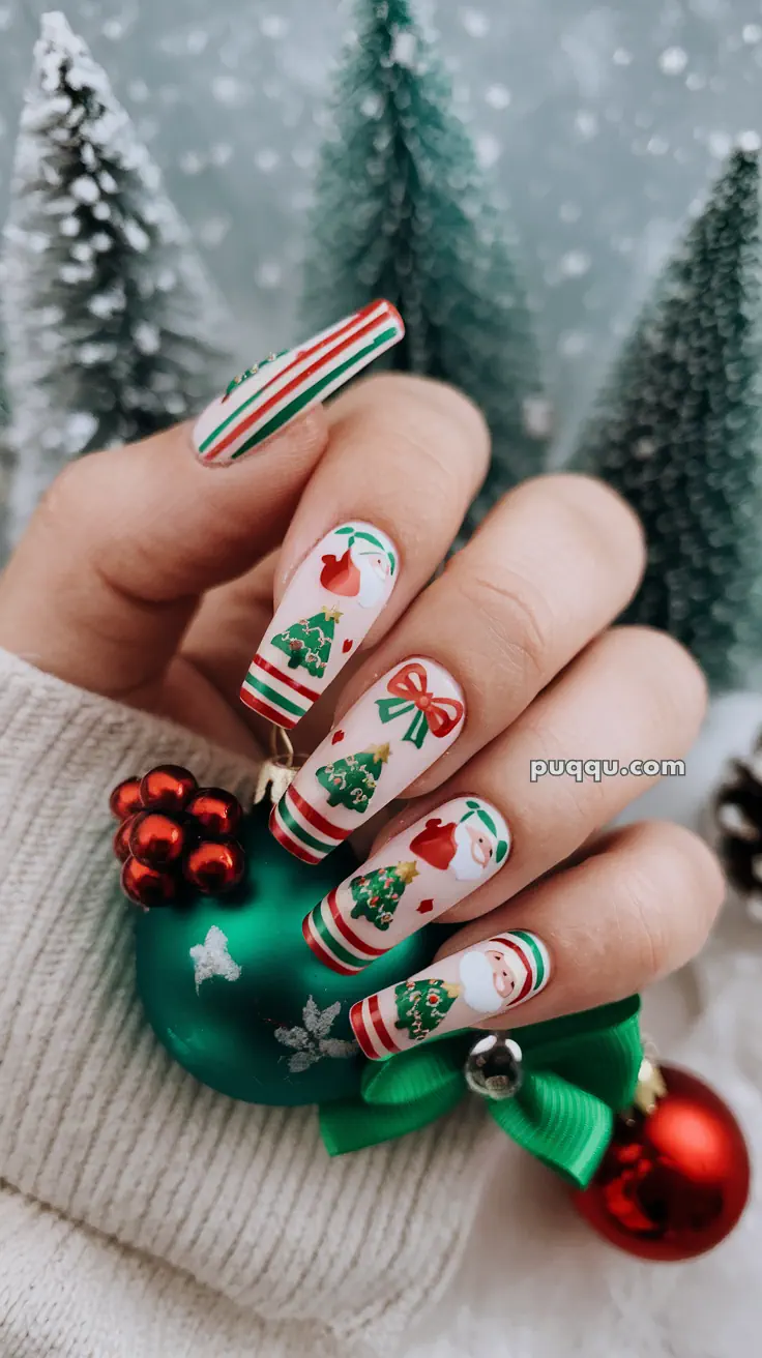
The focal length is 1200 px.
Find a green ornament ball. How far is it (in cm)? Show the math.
Pixel: (261, 980)
Endpoints: (244, 818), (299, 1103)
Size in the image = √((299 − 244)² + (1103 − 818)²) = 290 px
Actual size ≈ 3.9 cm
Depth = focal length × actual size / size in the image = 1200 × 3.9 / 290 = 16.1 cm
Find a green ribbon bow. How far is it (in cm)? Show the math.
Pixel: (532, 1115)
Endpoints: (321, 1115), (639, 1069)
Size in the image = √((639 − 321)² + (1115 − 1069)²) = 321 px
Actual size ≈ 4.6 cm
Depth = focal length × actual size / size in the image = 1200 × 4.6 / 321 = 17.2 cm
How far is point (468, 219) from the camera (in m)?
0.20
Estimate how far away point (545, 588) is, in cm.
16.4
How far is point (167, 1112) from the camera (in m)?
0.18
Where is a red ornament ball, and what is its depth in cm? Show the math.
Pixel: (671, 1175)
Endpoints: (627, 1252), (716, 1095)
Size in the image = √((716 − 627)² + (1252 − 1095)²) = 180 px
Actual size ≈ 2.8 cm
Depth = focal length × actual size / size in the image = 1200 × 2.8 / 180 = 18.7 cm
